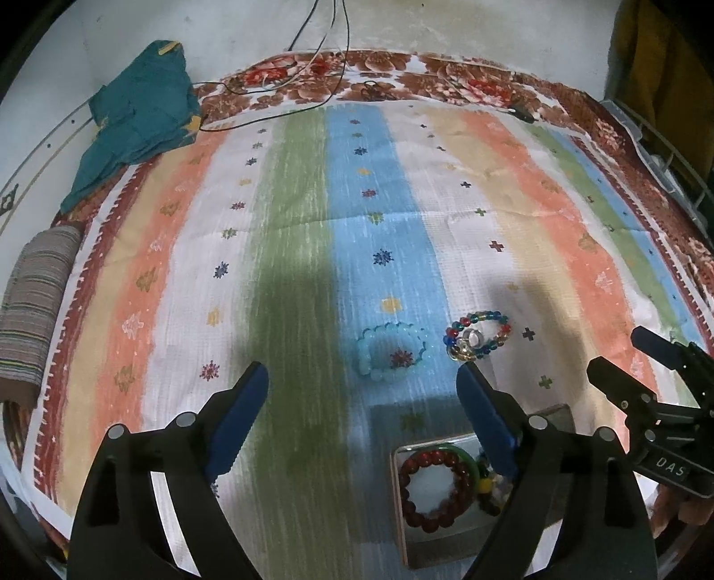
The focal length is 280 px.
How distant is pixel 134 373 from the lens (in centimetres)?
21.9

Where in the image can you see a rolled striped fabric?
[36,308]

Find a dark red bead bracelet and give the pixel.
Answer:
(435,489)

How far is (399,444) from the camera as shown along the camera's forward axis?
0.205m

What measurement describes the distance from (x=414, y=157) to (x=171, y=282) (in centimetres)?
40.5

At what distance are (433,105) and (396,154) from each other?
291 millimetres

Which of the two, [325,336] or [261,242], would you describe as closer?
[325,336]

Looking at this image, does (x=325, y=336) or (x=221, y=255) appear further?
(x=221, y=255)

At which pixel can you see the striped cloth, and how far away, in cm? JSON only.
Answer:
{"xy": [290, 223], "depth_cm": 32.8}

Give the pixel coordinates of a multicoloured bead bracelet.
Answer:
[480,336]

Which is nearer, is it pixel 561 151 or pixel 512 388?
pixel 512 388

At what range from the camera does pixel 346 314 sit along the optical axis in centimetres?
26.5

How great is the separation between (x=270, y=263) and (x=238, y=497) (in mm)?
242

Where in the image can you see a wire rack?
(670, 156)

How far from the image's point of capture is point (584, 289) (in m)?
0.281

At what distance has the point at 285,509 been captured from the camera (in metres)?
0.166

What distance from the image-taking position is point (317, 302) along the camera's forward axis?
27.2cm

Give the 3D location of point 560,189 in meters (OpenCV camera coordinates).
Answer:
(0.374, -0.197, 0.387)

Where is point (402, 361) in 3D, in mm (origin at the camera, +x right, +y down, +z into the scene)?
(37, 60, 241)

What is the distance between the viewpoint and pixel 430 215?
0.333 metres

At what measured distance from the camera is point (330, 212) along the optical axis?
33.9 centimetres

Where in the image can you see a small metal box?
(440, 533)

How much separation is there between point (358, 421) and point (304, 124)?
1.743 ft
